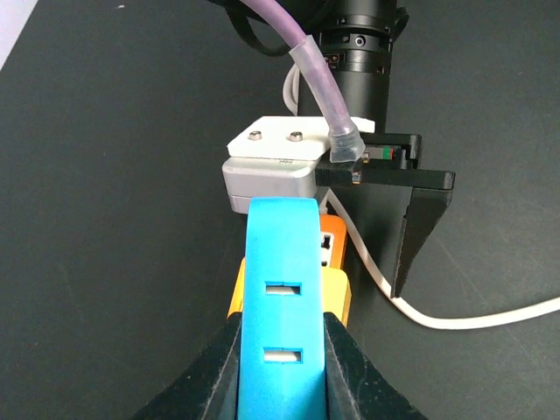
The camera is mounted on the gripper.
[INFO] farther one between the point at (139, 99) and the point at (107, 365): point at (139, 99)
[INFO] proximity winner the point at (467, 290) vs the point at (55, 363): point at (467, 290)
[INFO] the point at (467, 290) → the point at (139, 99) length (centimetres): 37
